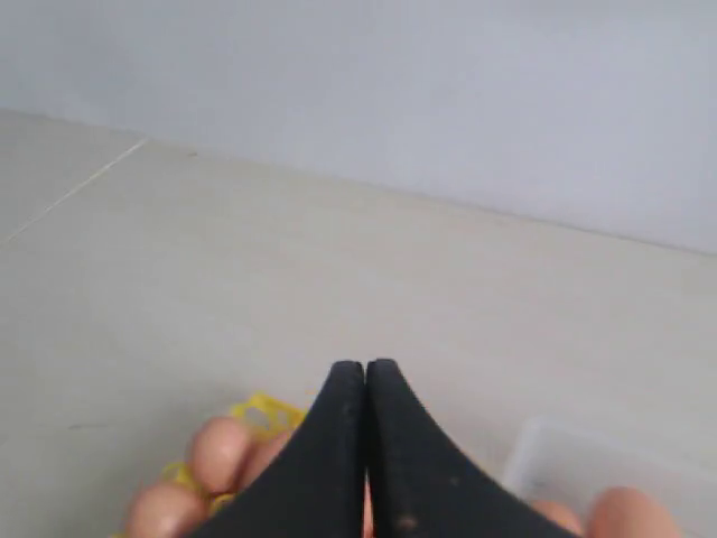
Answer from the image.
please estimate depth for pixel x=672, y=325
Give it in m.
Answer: 0.405
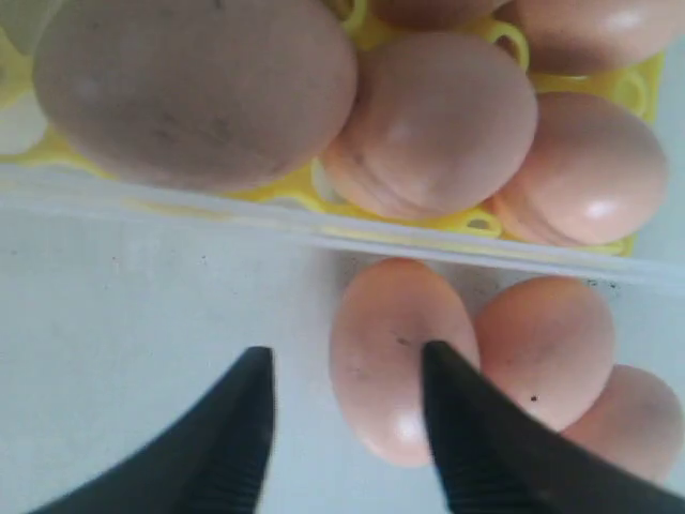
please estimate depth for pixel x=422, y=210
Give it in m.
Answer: 0.114
